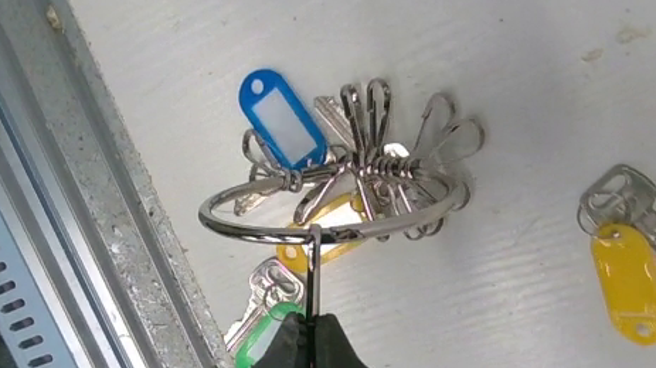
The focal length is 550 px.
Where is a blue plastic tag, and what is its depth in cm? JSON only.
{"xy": [289, 130], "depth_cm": 23.3}
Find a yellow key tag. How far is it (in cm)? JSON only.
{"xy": [622, 255], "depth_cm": 20.5}
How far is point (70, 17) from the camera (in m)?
0.25
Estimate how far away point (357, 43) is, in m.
0.22
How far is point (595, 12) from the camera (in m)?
0.20
